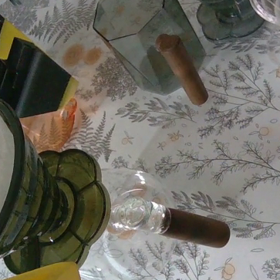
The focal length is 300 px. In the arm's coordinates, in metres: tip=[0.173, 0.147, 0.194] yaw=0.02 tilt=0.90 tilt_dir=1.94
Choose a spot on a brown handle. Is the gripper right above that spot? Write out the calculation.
Brown handle: at (195, 227)
Spot straight below the gripper: (272, 279)
Offset right in the picture ≈ -0.039 m
Offset up in the picture ≈ 0.036 m
Picture right, in the arm's axes = (cos(yaw), sin(yaw)) = (cos(0.02), sin(0.02)) = (1.000, 0.020)
Picture up, in the arm's axes = (-sin(yaw), cos(yaw)) = (-0.020, 1.000)
Move = offset right × picture right + offset up × picture up = -0.039 × (1.000, 0.020) + 0.036 × (-0.020, 1.000) = (-0.040, 0.035) m
Target = tip + move = (0.173, 0.147) + (-0.040, 0.035) = (0.133, 0.182) m
Length of the move = √((-0.040)² + 0.035²) = 0.053 m
Lined up (within 0.02 m)? 0.053 ≥ 0.02, so no
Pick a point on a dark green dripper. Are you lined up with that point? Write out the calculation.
Dark green dripper: at (49, 207)
Spot straight below the gripper: (272, 279)
Offset right in the picture ≈ -0.093 m
Offset up in the picture ≈ 0.039 m
Picture right, in the arm's axes = (cos(yaw), sin(yaw)) = (cos(0.02), sin(0.02)) = (1.000, 0.020)
Picture up, in the arm's axes = (-sin(yaw), cos(yaw)) = (-0.020, 1.000)
Move = offset right × picture right + offset up × picture up = -0.093 × (1.000, 0.020) + 0.039 × (-0.020, 1.000) = (-0.094, 0.037) m
Target = tip + move = (0.173, 0.147) + (-0.094, 0.037) = (0.079, 0.184) m
Length of the move = √((-0.094)² + 0.037²) = 0.101 m
Lined up (within 0.02 m)? 0.101 ≥ 0.02, so no
